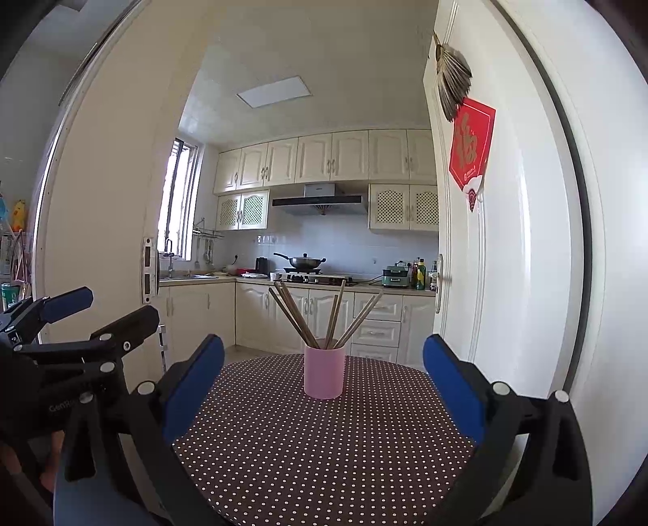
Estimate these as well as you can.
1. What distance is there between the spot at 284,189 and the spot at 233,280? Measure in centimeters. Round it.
~107 cm.
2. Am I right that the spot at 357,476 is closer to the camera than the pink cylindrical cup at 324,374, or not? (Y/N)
Y.
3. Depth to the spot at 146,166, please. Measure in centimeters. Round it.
~39 cm.
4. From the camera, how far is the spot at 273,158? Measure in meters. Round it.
~2.45 m.
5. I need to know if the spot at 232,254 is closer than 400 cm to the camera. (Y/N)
Y.
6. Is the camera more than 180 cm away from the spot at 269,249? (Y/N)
Y.
